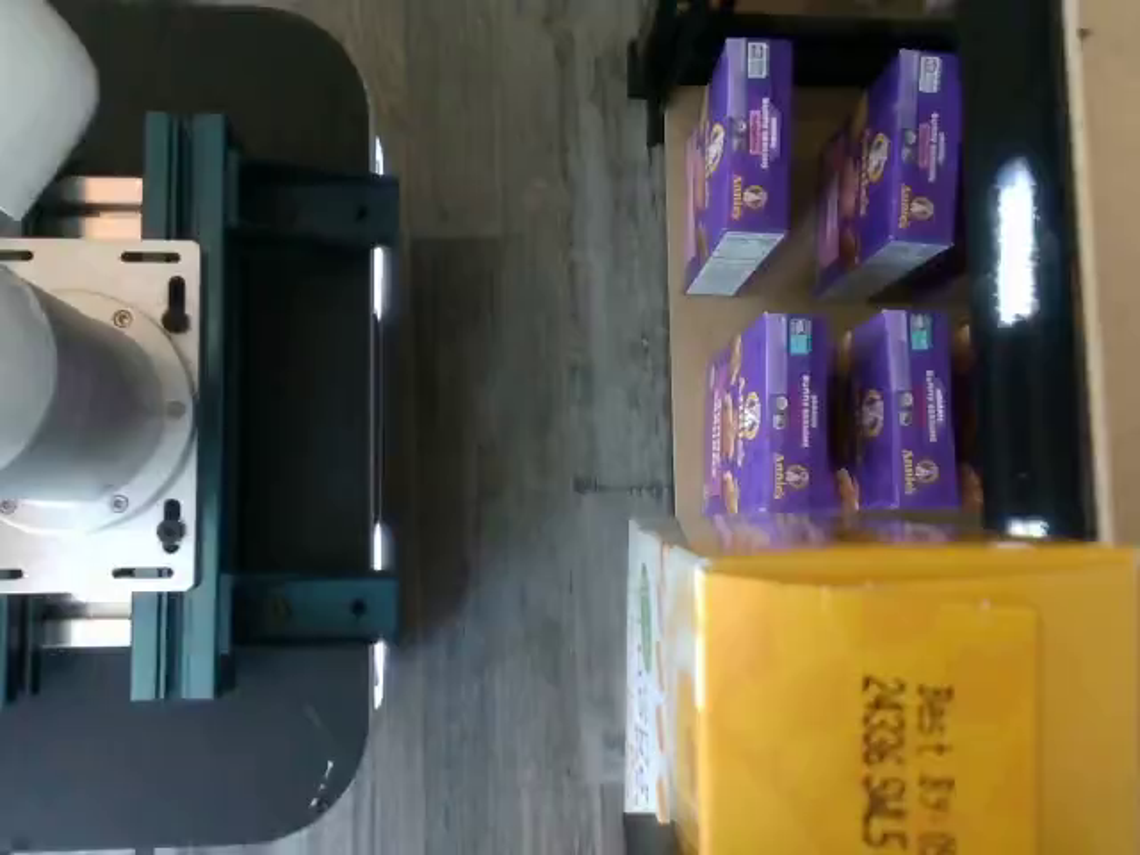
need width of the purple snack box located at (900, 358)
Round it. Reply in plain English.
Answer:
Probably around 3 inches.
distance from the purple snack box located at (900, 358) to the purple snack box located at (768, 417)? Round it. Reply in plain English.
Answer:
My estimate is 4 inches.
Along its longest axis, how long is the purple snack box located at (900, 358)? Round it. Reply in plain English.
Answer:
I'd guess 5 inches.
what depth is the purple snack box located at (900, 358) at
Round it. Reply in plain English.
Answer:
Its depth is about 30 inches.
